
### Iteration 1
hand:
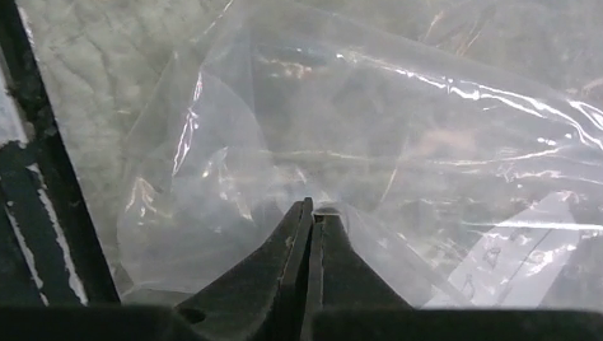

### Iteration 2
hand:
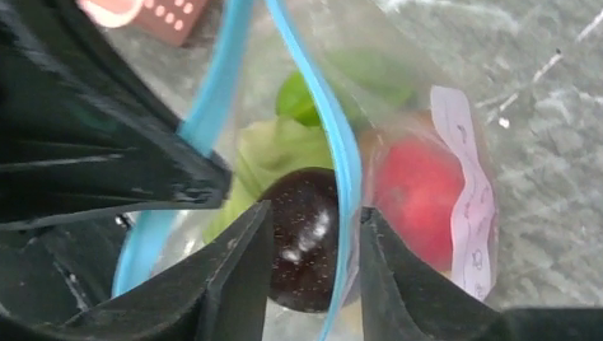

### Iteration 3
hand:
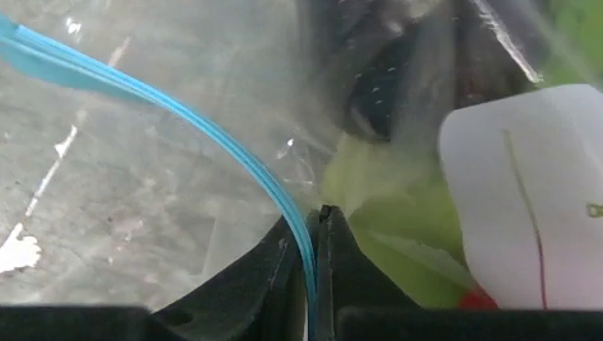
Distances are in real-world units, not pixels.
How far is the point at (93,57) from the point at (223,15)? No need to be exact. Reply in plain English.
The distance from the point at (93,57) to the point at (223,15) is 50 millimetres.
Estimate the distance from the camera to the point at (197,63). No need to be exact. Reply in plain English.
The depth of the point at (197,63) is 211 millimetres.
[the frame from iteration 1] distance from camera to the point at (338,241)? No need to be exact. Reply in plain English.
The point at (338,241) sits 112 millimetres from the camera.
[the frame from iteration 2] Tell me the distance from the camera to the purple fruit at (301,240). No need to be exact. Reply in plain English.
The distance from the camera to the purple fruit at (301,240) is 229 millimetres.
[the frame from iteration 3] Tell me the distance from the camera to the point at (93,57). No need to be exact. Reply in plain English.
Seen from the camera, the point at (93,57) lies at a depth of 204 millimetres.
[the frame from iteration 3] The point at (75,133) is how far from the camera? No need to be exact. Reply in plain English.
The estimated depth of the point at (75,133) from the camera is 207 millimetres.
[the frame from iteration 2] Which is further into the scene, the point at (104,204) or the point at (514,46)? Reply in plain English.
Between the point at (104,204) and the point at (514,46), the one lying at greater depth is the point at (514,46).
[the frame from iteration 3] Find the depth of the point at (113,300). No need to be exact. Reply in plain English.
The range from the camera to the point at (113,300) is 217 millimetres.
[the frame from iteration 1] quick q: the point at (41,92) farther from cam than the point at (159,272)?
No.
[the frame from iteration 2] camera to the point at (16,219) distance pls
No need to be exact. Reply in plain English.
Looking through the camera, the point at (16,219) is about 185 millimetres away.
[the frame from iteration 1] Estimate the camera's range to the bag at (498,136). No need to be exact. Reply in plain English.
The bag at (498,136) has a depth from the camera of 210 millimetres.
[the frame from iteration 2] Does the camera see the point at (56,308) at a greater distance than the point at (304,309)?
Yes.
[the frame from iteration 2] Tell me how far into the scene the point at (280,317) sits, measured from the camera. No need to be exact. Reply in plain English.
The estimated depth of the point at (280,317) from the camera is 403 millimetres.
